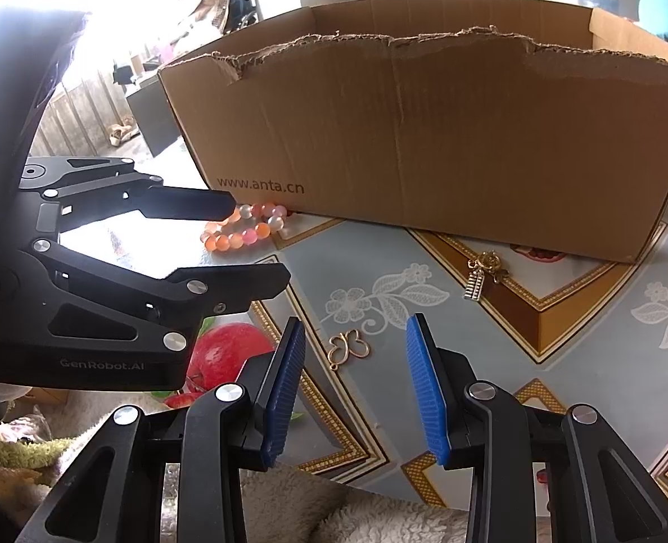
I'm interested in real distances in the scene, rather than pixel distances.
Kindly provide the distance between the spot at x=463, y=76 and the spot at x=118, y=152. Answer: Approx. 2411 mm
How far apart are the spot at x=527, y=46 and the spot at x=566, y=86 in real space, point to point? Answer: Approx. 22 mm
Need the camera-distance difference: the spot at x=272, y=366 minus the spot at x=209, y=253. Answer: Approx. -127 mm
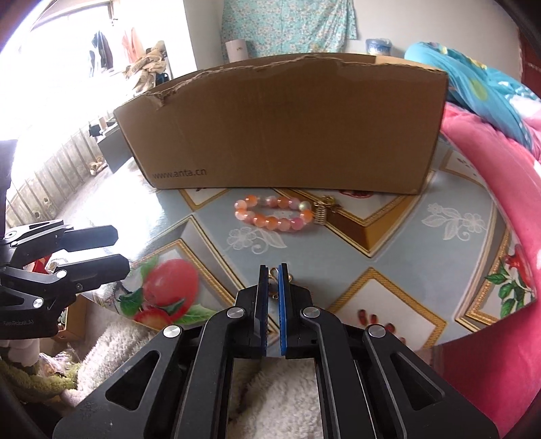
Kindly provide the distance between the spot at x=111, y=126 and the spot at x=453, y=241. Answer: Approx. 1858 mm
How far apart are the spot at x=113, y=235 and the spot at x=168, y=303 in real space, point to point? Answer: Approx. 78 mm
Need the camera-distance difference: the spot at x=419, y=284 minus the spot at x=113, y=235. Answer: Approx. -28 mm
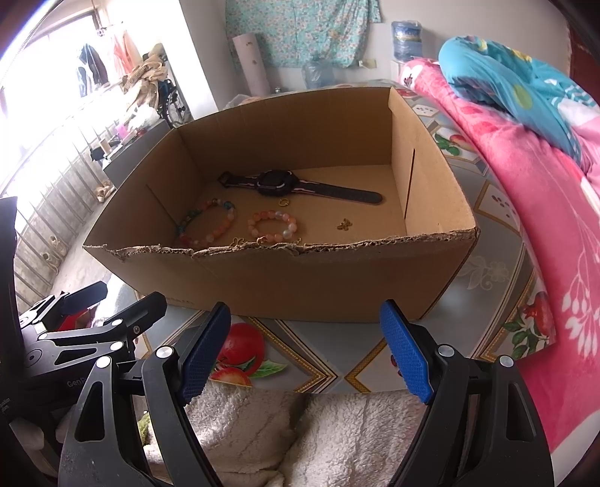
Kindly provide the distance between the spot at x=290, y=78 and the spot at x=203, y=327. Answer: Approx. 2300 mm
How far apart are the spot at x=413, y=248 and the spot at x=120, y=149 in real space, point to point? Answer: Approx. 1708 mm
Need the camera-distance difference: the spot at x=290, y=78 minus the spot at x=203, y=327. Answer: Approx. 1646 mm
